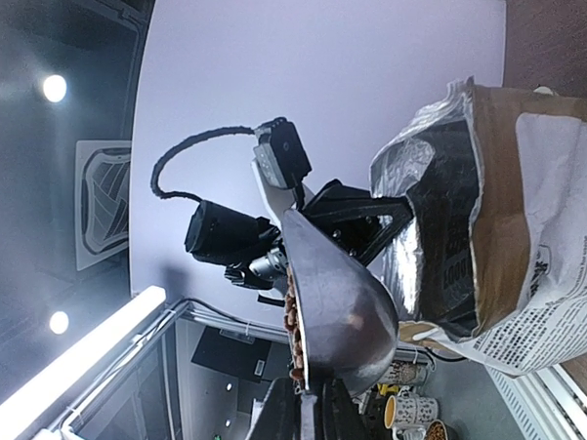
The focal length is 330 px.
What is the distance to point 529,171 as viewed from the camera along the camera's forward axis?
0.430ft

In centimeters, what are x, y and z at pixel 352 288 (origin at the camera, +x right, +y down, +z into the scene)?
(1.8, 2.1, 10.2)

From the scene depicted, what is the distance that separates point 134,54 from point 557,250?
3.029m

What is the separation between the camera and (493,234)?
13.0cm

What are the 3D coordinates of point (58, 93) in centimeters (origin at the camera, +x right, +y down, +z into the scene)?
(-136.3, -72.0, 148.0)

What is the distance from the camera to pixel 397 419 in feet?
2.171

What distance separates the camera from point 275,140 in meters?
0.248

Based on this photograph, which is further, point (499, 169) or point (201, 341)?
point (201, 341)

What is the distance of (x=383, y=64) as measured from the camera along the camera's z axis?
2.320 feet

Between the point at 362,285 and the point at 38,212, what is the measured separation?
2323mm

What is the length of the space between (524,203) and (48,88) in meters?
2.090

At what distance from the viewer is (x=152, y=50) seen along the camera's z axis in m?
0.761

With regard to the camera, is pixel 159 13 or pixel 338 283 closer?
pixel 338 283

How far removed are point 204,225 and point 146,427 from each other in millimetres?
4905

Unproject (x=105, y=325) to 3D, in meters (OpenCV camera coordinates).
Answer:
(-0.406, 0.228, 0.615)

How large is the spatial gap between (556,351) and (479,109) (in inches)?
7.94

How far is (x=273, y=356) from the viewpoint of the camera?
3.228 ft

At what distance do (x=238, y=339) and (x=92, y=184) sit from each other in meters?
1.796

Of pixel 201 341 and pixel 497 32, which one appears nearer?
pixel 497 32

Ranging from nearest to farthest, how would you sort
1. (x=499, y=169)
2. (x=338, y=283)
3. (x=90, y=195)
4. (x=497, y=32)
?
(x=338, y=283) → (x=499, y=169) → (x=497, y=32) → (x=90, y=195)

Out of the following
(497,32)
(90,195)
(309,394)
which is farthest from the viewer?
(90,195)

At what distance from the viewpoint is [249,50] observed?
73.5 centimetres

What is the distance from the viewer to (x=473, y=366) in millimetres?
580
